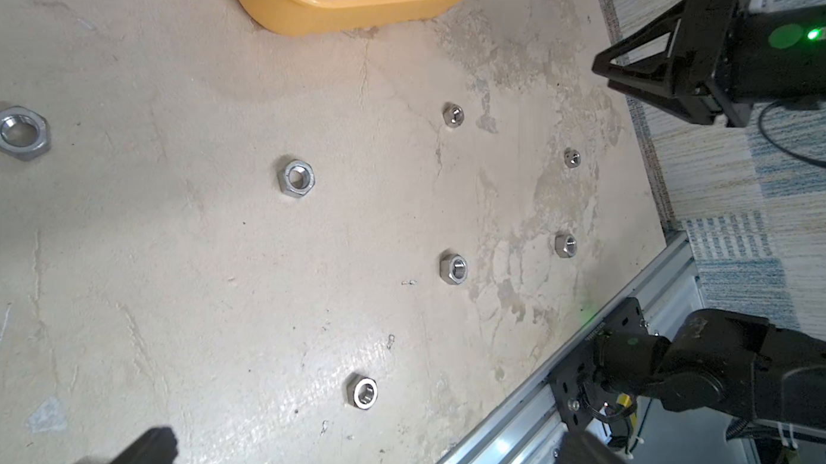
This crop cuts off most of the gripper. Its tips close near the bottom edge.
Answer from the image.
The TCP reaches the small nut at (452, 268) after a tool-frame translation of 0.07 meters right, 0.11 meters down and 0.24 meters forward.
